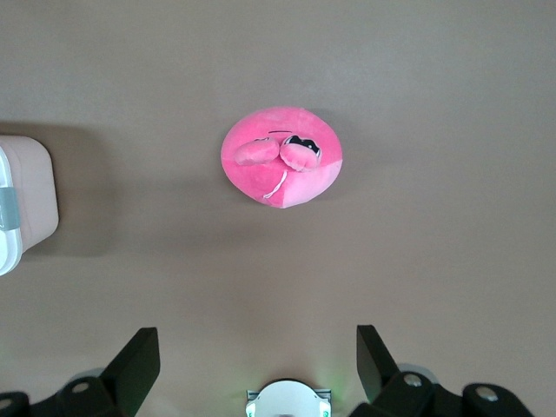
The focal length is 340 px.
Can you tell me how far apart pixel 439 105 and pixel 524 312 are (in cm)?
45.4

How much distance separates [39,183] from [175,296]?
323mm

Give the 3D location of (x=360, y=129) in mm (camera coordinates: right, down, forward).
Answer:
(142, -143, 594)

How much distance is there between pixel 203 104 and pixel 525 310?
74.4 centimetres

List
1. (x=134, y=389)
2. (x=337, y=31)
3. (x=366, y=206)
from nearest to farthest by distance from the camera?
1. (x=134, y=389)
2. (x=337, y=31)
3. (x=366, y=206)

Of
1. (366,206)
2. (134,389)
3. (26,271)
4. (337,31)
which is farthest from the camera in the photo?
(26,271)

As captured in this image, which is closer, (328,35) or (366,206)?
(328,35)

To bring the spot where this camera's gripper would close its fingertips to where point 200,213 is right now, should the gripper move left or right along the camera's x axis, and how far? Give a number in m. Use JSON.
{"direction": "left", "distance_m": 0.143}

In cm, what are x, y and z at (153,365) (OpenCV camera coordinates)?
(-5.6, 6.8, 14.6)

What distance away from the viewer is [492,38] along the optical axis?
0.547 metres

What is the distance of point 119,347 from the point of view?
28.96 inches

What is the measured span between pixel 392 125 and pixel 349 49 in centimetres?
14.7

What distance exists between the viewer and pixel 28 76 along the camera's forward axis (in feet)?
1.937

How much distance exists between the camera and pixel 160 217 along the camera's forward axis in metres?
0.652

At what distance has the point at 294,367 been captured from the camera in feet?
2.398

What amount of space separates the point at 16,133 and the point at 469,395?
77.6 centimetres

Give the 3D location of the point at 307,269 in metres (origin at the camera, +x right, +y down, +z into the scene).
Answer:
(0.055, 0.119, 0.669)

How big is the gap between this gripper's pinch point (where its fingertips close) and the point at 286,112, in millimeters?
402

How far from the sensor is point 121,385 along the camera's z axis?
0.378 feet

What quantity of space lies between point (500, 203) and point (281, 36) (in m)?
0.497

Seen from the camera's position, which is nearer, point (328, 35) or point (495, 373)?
point (328, 35)

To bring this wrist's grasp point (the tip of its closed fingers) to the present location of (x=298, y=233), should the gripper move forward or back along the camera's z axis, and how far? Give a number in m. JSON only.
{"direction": "forward", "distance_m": 0.486}

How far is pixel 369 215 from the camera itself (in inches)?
24.99

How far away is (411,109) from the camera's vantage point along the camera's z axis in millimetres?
582

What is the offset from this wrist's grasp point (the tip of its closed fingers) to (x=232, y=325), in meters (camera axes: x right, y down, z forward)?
(-0.090, 0.184, 0.545)

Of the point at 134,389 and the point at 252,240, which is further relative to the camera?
the point at 252,240

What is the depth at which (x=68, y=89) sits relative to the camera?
595mm
